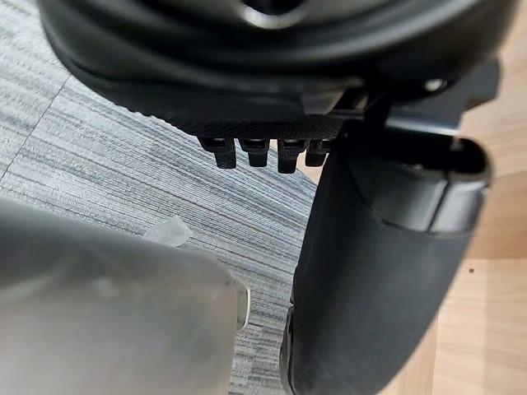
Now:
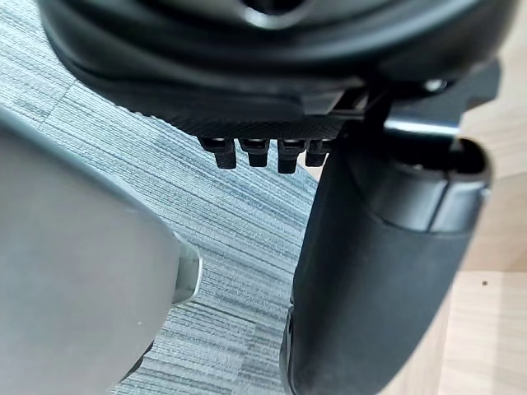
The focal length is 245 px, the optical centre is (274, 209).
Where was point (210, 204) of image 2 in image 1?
[210, 211]
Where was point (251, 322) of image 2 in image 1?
[258, 326]
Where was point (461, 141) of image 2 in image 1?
on the gripper
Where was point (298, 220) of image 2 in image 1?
[296, 222]
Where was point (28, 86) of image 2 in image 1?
[9, 98]
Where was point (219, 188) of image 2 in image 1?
[217, 195]
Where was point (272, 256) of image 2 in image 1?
[273, 259]
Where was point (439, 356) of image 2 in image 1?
[432, 341]
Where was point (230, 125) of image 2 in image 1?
on the gripper
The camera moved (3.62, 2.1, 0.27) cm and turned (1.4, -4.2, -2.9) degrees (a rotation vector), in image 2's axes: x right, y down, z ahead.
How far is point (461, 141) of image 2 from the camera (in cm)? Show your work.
Same point in image 1: it moves with the camera, so can't triangulate
Depth: about 4.9 cm
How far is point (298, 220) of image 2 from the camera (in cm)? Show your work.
Same point in image 1: (296, 222)
Lens distortion: small
Without the rotation = (296, 222) rotated by (-1.4, 4.2, 2.9) degrees = (313, 230)
Shift in x = 313 - 298 = 15 px
Pixels from centre = 313 - 274 = 39 px
Depth = (focal length * move right - pixels from centre * move ahead) / shift = (245 * 3.62 - 39 * 0.27) / 15 = (886.9 - 10.53) / 15 = 876.37 / 15 = 58.4 cm
